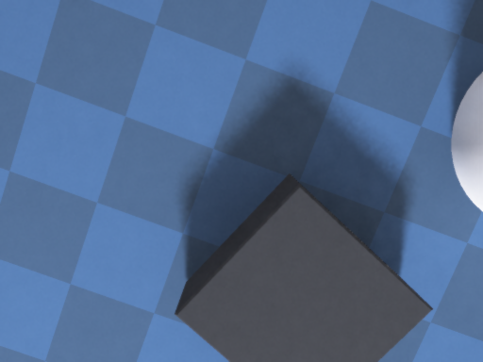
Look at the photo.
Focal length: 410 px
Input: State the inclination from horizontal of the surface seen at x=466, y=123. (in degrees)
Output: 81
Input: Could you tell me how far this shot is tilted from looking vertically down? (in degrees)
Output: 8
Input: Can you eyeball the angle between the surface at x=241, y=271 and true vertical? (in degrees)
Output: 90
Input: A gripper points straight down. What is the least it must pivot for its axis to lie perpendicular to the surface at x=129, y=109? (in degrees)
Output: 0
